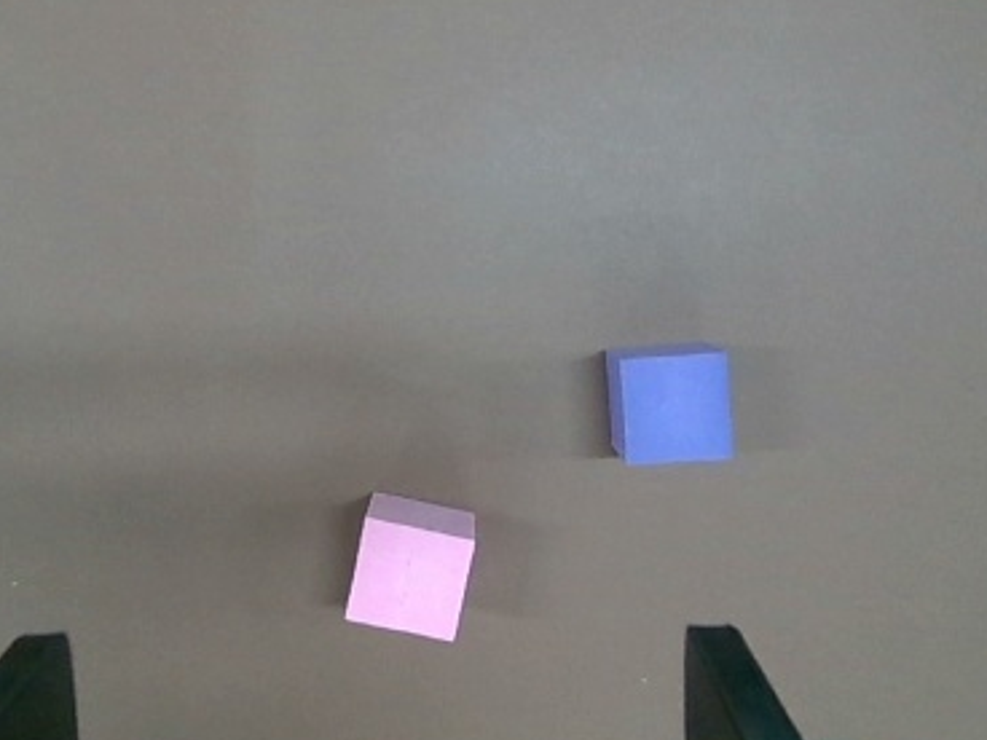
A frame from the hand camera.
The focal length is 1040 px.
Give a pixel on the loose pink block, and its distance along the optical axis in centimetres.
(411, 569), 58.2 centimeters

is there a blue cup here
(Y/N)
N

